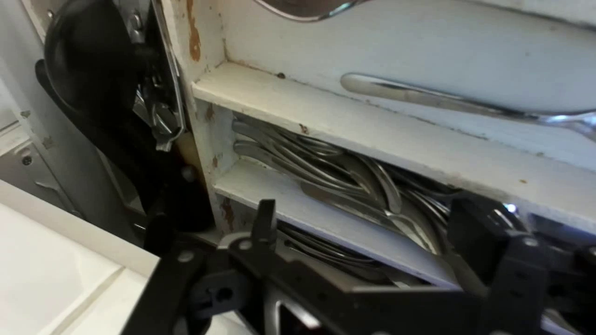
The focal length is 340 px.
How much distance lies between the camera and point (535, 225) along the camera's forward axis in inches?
6.52

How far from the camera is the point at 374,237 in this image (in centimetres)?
22.8

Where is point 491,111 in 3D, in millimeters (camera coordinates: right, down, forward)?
(93, -29, 167)

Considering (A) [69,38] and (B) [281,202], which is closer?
(A) [69,38]

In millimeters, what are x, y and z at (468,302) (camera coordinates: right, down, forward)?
(45, 35, 91)

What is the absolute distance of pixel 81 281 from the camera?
0.15m

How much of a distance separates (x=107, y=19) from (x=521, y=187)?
0.711ft

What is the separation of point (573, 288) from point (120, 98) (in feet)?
0.73

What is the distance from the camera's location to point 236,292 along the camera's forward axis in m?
0.12

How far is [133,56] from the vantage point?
0.614ft

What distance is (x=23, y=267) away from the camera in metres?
0.15

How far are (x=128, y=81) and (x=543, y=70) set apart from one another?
8.14 inches

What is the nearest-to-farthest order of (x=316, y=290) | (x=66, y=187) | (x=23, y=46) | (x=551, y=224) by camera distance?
(x=316, y=290) → (x=551, y=224) → (x=23, y=46) → (x=66, y=187)

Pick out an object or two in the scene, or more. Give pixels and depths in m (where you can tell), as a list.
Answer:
- black ladle (89, 56): 0.172 m
- spoon (306, 9)

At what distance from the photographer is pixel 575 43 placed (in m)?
0.14

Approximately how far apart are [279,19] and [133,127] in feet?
0.40

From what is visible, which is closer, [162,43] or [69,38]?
[69,38]

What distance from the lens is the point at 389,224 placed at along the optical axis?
21.8 cm
